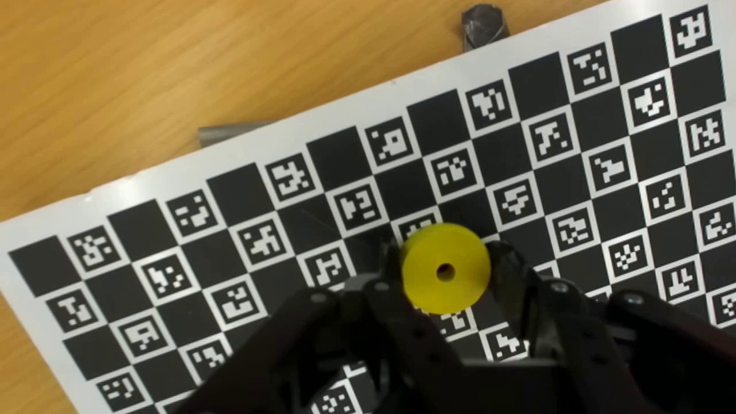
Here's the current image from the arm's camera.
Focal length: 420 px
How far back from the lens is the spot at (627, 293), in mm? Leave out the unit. 121
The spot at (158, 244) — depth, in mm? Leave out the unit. 162
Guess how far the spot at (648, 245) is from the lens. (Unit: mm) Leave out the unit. 180
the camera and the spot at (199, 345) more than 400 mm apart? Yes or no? no
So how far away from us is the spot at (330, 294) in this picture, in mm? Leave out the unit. 120
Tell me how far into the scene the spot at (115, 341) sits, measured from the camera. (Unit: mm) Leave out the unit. 171
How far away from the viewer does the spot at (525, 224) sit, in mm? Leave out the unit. 173
